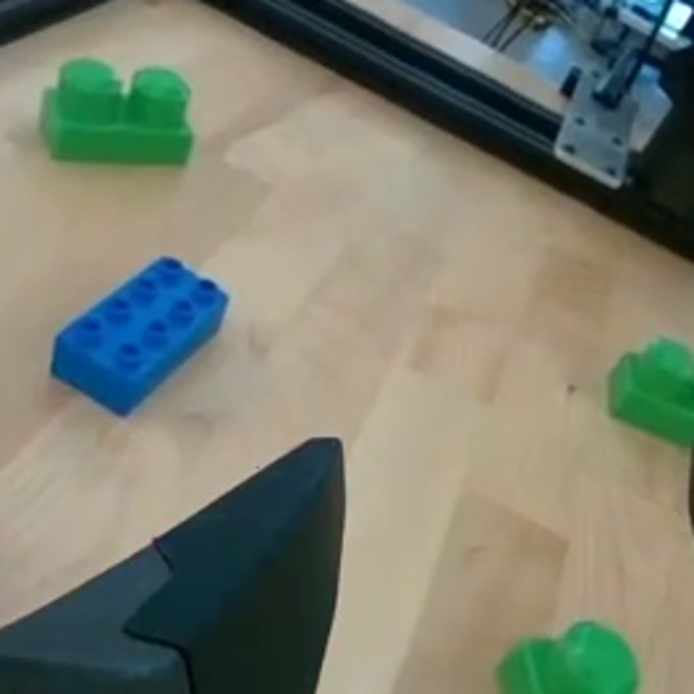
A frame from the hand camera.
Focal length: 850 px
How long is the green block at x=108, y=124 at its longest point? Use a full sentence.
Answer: Lengthwise, the green block at x=108, y=124 comes in at around 6.1 cm.
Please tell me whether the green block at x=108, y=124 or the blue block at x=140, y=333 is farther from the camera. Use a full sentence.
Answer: Of the green block at x=108, y=124 and the blue block at x=140, y=333, the one farther from the camera is the green block.
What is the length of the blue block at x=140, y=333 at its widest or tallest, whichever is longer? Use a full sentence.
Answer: Measured along its longest side, the blue block at x=140, y=333 is about 6.3 cm.
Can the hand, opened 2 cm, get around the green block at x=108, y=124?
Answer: No.
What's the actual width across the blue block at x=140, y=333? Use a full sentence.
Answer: The blue block at x=140, y=333 is roughly 3.5 cm across.
